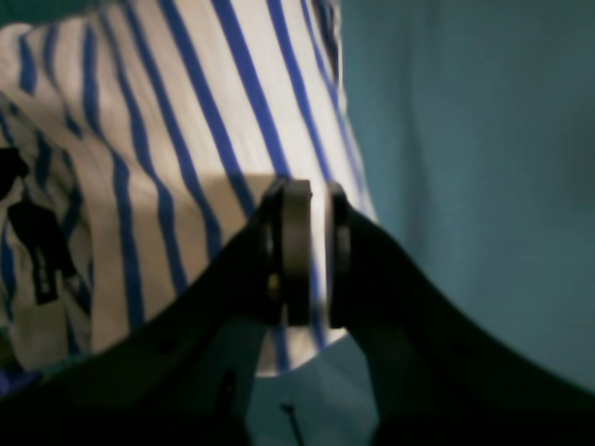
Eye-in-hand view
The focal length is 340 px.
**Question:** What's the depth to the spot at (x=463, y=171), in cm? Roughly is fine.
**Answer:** approx. 16 cm

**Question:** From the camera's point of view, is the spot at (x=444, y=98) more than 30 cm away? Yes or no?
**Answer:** no

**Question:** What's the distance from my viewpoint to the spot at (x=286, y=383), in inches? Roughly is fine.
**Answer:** approx. 8 in

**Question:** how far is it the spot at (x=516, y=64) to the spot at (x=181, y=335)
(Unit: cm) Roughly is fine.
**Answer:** approx. 17 cm

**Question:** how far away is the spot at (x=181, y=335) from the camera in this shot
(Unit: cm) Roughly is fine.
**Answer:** approx. 6 cm

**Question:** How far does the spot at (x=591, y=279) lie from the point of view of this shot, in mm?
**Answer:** approx. 153 mm

